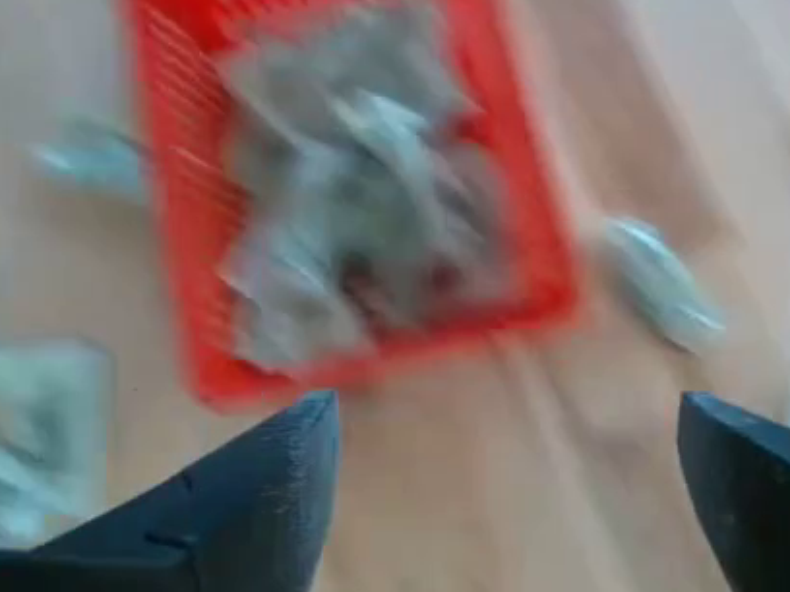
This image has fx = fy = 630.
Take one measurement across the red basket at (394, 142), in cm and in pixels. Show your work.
Real size ≈ 11.4 cm
Endpoints: (155, 187), (525, 118)
Size in pixels = √((525 − 155)² + (187 − 118)²) = 376 px
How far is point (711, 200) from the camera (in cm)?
24.1
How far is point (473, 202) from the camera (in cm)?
23.1
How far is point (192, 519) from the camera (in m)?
0.06
